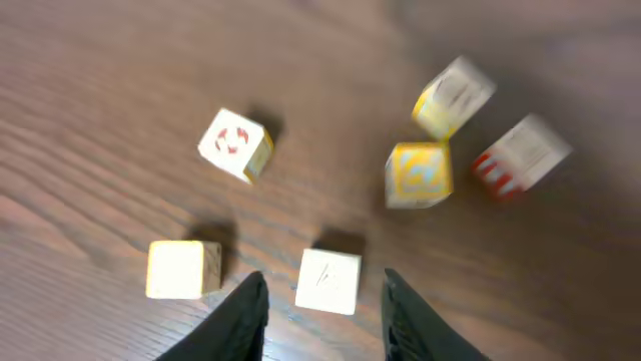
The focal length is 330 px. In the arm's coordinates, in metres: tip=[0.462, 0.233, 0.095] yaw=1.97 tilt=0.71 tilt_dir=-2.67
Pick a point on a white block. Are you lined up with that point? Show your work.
White block: pixel (330, 271)
Spot straight below the gripper: (326, 287)
Gap right in the image ≈ 0.001 m
Gap up in the image ≈ 0.008 m
Image right, in the arm's axes = (cos(yaw), sin(yaw)) = (cos(1.97), sin(1.97)) = (-0.389, 0.921)
Image up, in the arm's axes = (-sin(yaw), cos(yaw)) = (-0.921, -0.389)
Move = gap right × image right + gap up × image up = 0.001 × (-0.389, 0.921) + 0.008 × (-0.921, -0.389) = (-0.008, -0.002) m
Target = tip + move = (0.462, 0.233) + (-0.008, -0.002) = (0.454, 0.231) m
Length of the move = √((-0.008)² + (-0.002)²) = 0.008 m
Lined up (within 0.02 m)? 0.008 < 0.02, so yes
